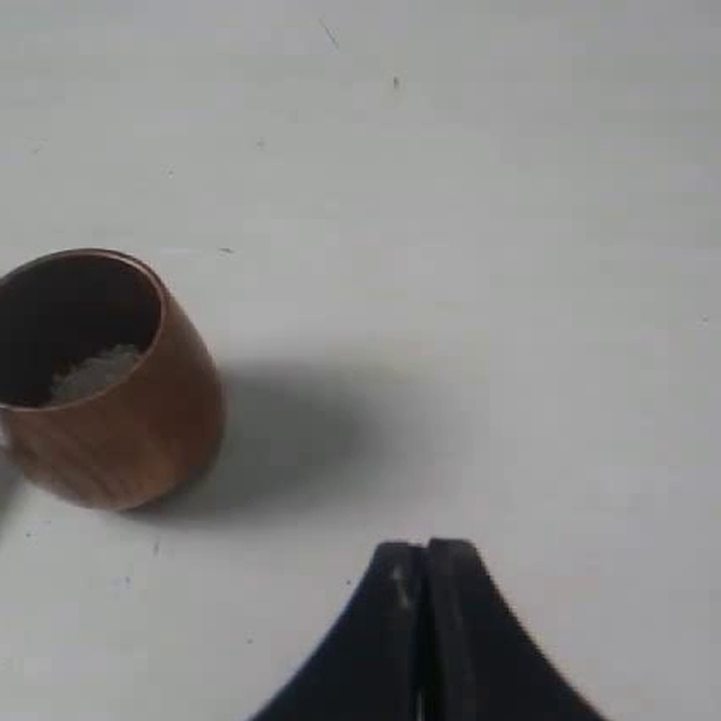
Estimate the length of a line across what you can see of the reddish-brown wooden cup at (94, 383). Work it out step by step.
Actual span ≈ 9.0 cm
Edge pixels: (16, 270), (168, 490)
Span in the image = √((168 − 16)² + (490 − 270)²) = 267 px
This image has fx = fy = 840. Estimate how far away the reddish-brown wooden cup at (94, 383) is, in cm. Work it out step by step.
Depth = focal length × actual span / span in the image = 840 × 9.0 / 267 = 28.3 cm
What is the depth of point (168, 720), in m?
0.279
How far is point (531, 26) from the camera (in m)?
0.485
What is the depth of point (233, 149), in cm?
43.4
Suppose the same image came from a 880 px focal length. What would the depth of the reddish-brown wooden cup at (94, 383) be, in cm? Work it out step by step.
Depth = focal length × actual span / span in the image = 880 × 9.0 / 267 = 29.7 cm
